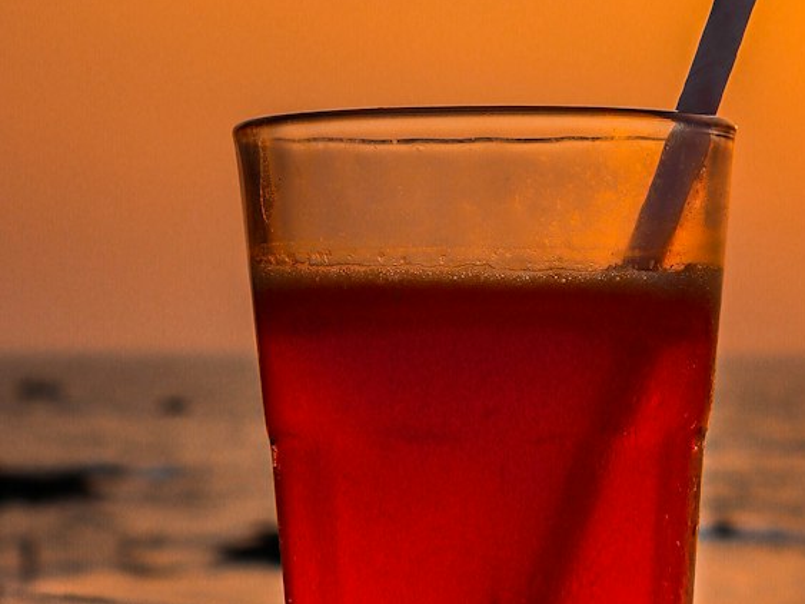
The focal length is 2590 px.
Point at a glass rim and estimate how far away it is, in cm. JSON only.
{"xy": [462, 115], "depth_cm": 41.8}
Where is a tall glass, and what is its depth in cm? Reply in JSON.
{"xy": [488, 547], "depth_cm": 42.6}
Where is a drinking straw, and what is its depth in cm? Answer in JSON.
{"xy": [644, 251], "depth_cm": 43.8}
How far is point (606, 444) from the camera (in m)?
0.437
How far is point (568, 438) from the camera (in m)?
0.432
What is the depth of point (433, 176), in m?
0.425
